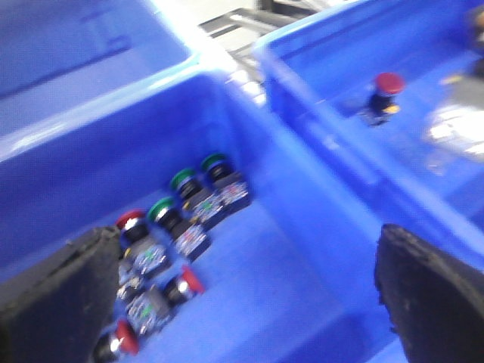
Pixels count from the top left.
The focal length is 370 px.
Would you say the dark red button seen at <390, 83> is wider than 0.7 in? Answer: yes
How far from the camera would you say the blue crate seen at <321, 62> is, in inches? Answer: 19.7 in
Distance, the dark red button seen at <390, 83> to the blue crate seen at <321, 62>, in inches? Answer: 3.8 in
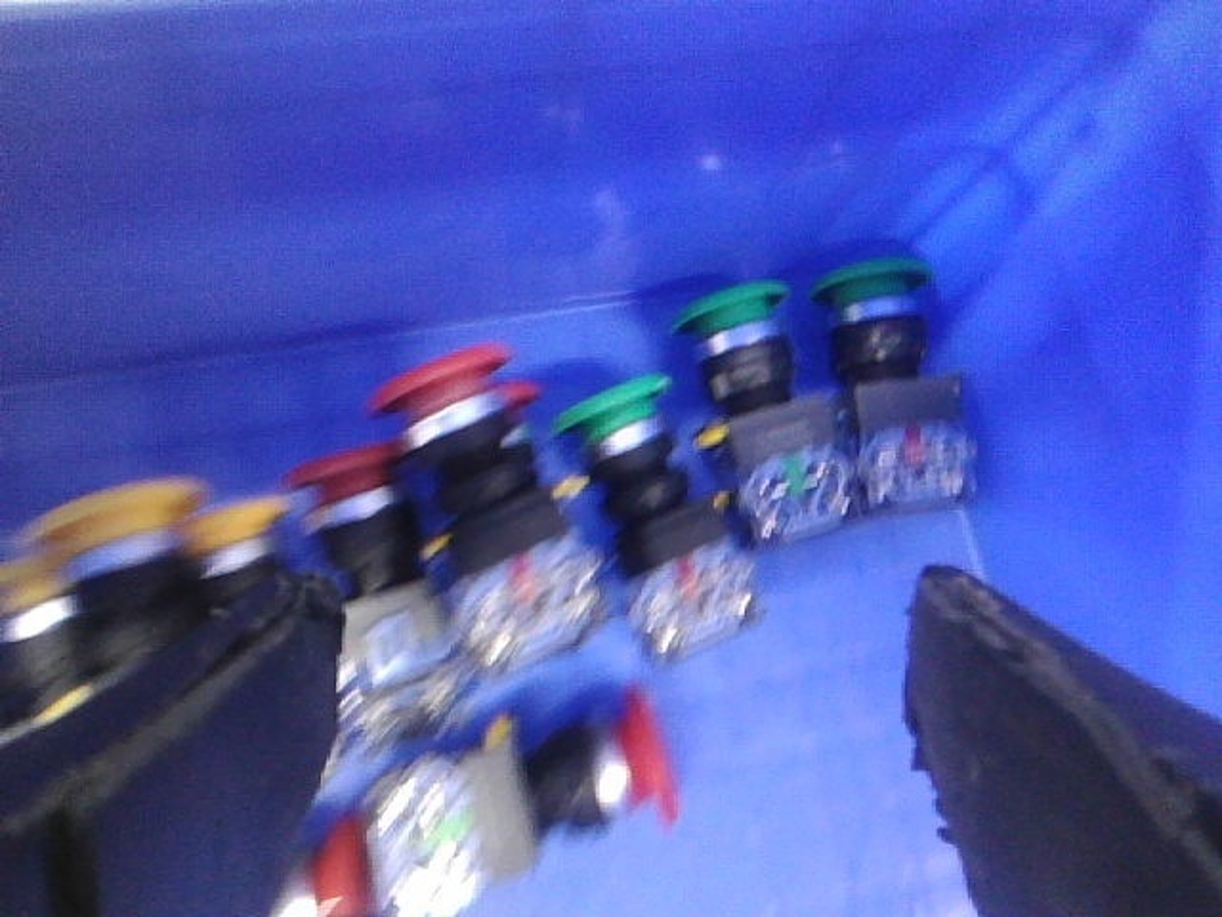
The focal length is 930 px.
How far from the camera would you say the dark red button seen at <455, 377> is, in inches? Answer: 9.1 in
